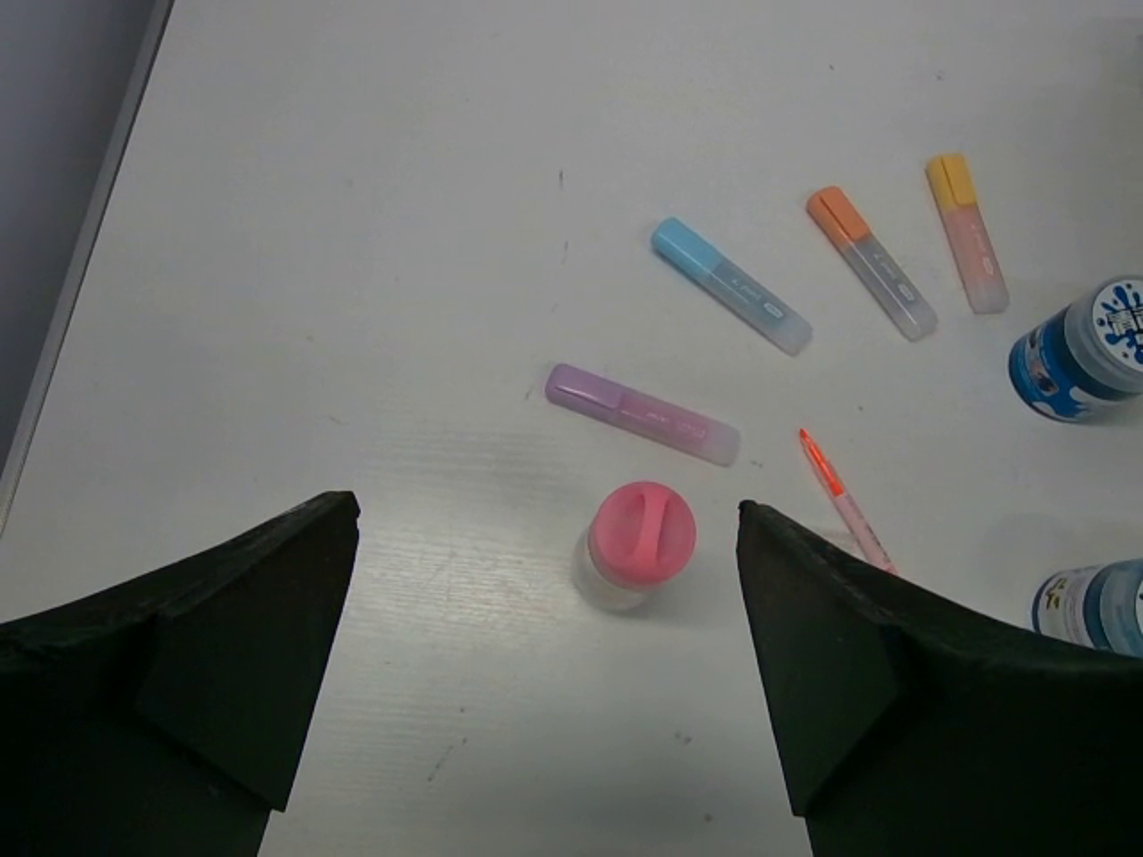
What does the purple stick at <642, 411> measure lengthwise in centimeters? Approximately 12.1 cm
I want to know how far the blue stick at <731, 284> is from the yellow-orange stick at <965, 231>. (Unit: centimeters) Approximately 16.7 cm
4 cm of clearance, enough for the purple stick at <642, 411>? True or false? True
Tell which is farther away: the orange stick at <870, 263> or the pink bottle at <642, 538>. The orange stick
